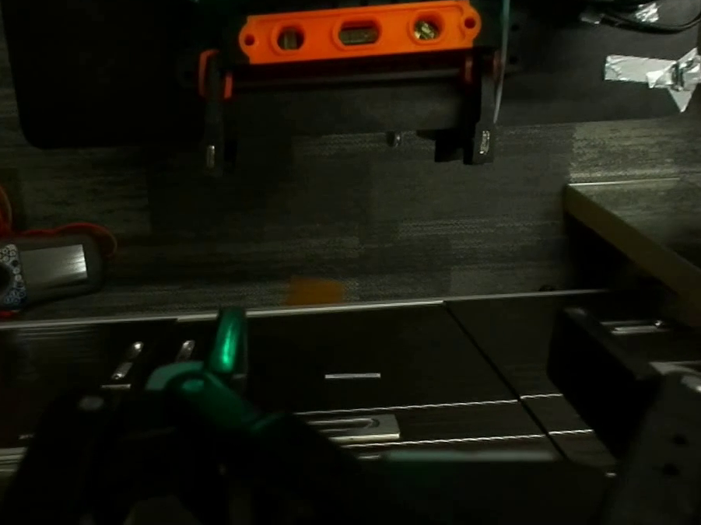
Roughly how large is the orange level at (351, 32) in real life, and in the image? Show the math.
Physical span ≈ 19.6 cm
Edge pixels: (239, 41), (480, 23)
Span in the image = √((480 - 239)² + (41 - 23)²) = 242 px
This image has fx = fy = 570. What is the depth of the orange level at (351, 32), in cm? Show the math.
Depth = focal length · physical span / span in the image = 570 · 19.6 / 242 = 46.2 cm
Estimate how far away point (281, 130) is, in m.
0.516
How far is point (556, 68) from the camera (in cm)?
51.2
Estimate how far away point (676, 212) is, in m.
1.261
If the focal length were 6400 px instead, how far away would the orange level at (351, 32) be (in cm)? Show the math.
Depth = focal length · physical span / span in the image = 6400 · 19.6 / 242 = 518.3 cm
